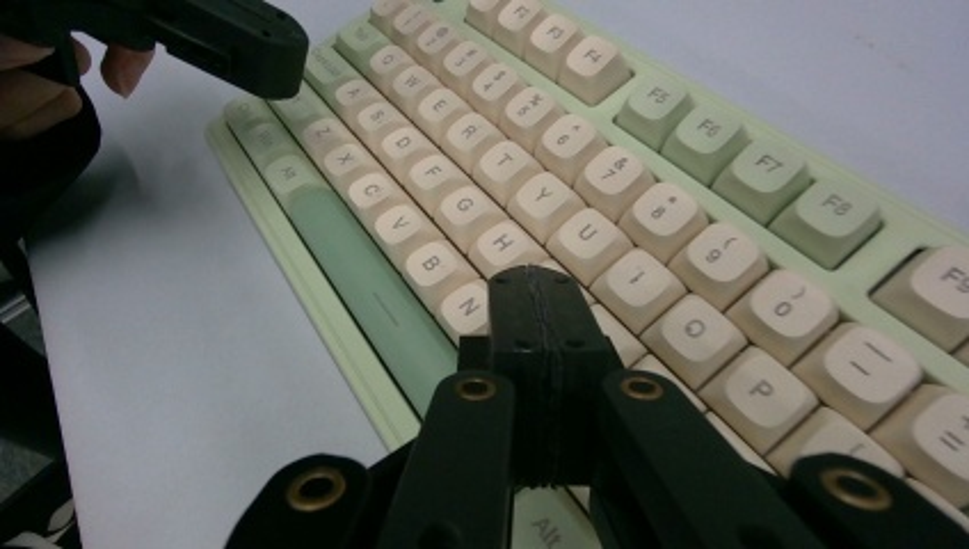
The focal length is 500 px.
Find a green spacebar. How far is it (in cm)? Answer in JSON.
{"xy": [414, 348], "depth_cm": 13.4}
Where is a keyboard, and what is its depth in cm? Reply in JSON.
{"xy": [485, 142], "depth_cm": 16.3}
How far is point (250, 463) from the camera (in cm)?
15.5
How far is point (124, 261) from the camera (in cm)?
21.0
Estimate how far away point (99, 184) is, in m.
0.24
